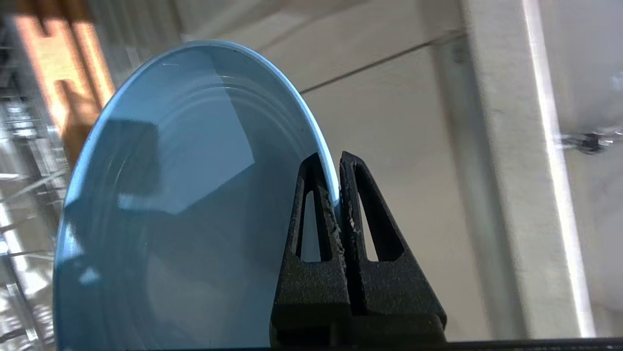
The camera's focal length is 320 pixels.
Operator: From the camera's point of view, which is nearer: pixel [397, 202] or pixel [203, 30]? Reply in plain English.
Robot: Pixel [397, 202] is nearer the lens.
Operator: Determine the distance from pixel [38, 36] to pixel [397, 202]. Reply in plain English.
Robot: I get 0.343 meters.
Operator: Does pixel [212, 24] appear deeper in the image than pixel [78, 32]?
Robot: Yep.
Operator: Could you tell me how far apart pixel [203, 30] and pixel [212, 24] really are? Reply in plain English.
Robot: Roughly 0.015 meters in a straight line.
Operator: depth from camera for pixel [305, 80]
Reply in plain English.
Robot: Pixel [305, 80] sits about 0.336 meters away.
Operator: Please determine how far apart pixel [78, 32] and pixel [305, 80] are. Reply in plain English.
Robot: They're about 0.206 meters apart.
